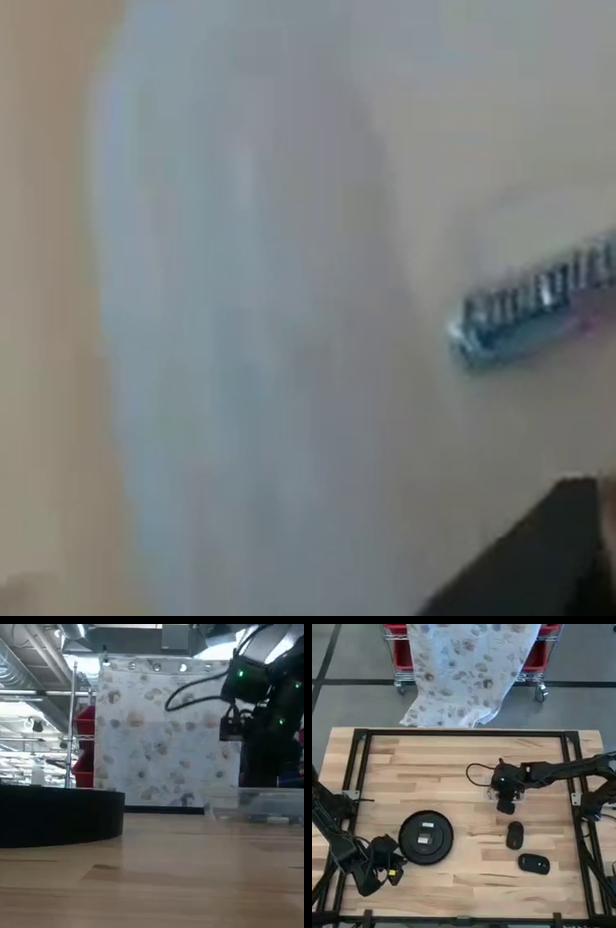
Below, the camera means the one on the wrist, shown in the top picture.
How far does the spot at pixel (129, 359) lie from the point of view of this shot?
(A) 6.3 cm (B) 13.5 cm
(B)
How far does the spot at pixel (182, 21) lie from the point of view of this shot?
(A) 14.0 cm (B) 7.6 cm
(A)
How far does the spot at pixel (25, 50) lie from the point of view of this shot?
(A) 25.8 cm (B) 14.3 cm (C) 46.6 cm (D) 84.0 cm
(B)
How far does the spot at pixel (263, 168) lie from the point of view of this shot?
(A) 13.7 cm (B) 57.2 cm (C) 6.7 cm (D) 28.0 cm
(A)
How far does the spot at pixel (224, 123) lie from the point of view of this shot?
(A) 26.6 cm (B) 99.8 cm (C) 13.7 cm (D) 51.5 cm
(C)
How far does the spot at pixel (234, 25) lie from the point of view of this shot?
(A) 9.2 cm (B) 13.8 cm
(B)
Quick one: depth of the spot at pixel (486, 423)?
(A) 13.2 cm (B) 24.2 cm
(A)
